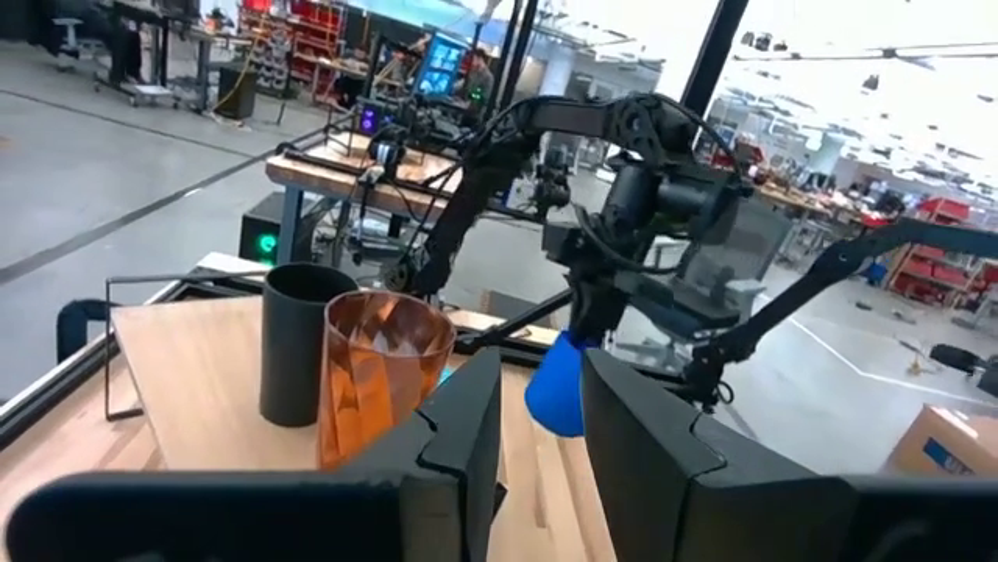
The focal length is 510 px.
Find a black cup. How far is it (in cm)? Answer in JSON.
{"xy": [303, 286], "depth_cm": 45.1}
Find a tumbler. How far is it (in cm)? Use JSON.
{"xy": [390, 334], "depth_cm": 38.8}
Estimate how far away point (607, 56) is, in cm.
514.5
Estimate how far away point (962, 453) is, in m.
2.595
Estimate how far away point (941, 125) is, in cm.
487.4
